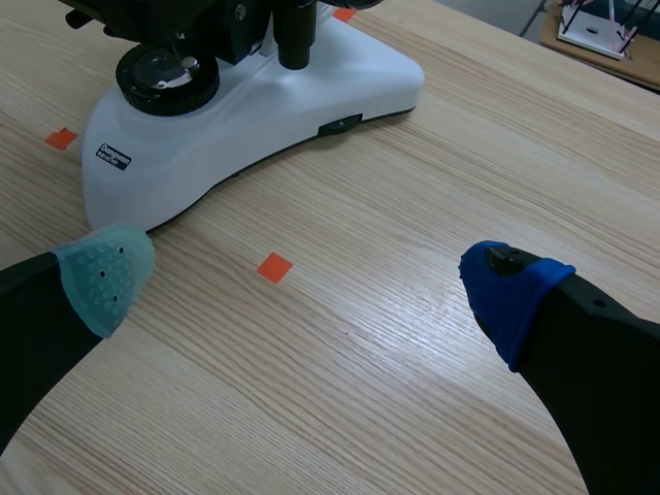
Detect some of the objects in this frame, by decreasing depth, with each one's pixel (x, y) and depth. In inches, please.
- white device: [604, 36]; 37.3 in
- orange tape square: [61, 139]; 13.1 in
- orange tape square: [274, 267]; 11.7 in
- white microscope: [210, 91]; 10.4 in
- white device: [141, 170]; 10.2 in

